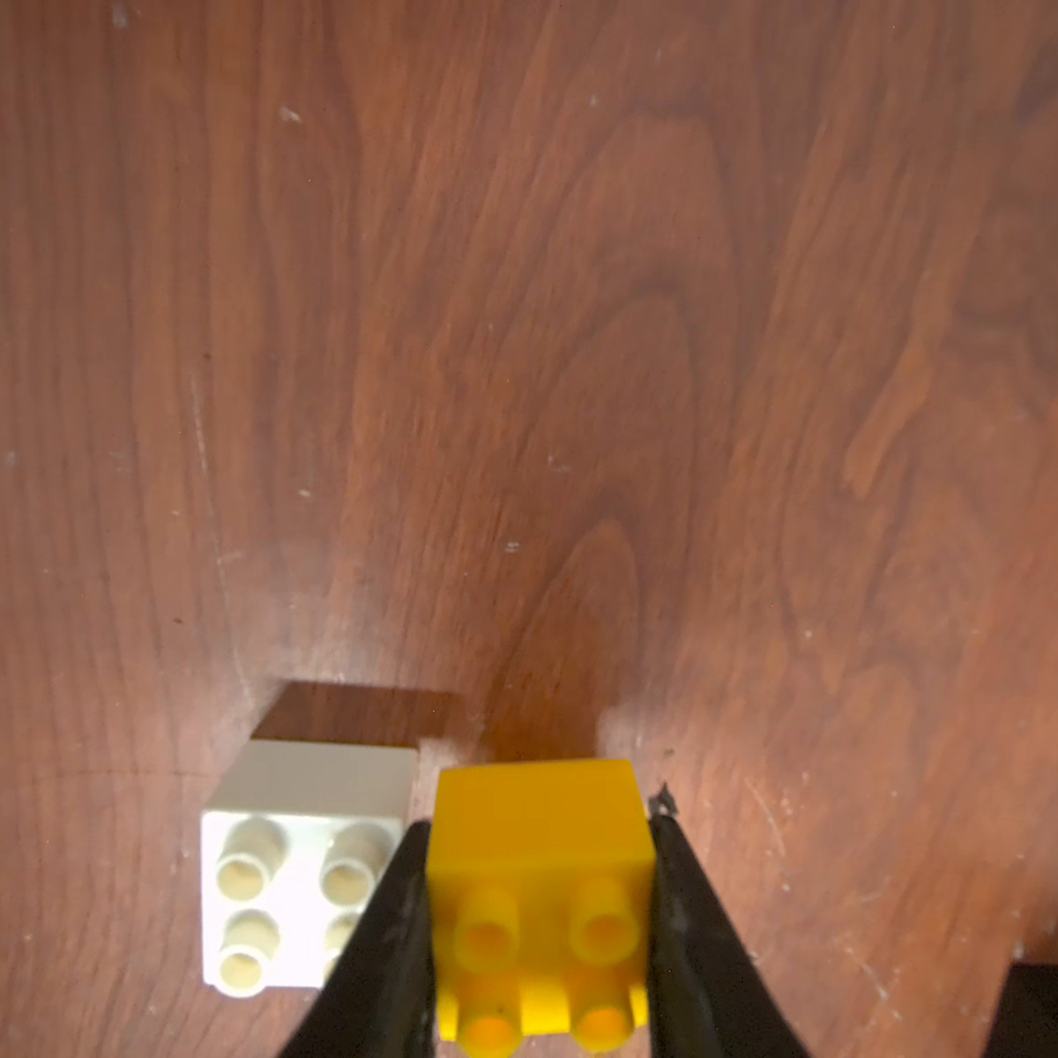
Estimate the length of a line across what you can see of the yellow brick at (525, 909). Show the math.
Actual span ≈ 2.8 cm
Endpoints: (432, 914), (648, 903)
Span in pixels = √((648 - 432)² + (914 - 903)²) = 216 px
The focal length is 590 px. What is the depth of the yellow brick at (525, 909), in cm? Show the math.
Depth = focal length · actual span / span in pixels = 590 · 2.8 / 216 = 7.6 cm
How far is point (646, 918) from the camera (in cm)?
8.0
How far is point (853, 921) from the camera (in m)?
0.132
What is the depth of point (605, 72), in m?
0.091
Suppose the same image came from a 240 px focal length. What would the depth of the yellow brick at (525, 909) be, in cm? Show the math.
Depth = focal length · actual span / span in pixels = 240 · 2.8 / 216 = 3.1 cm
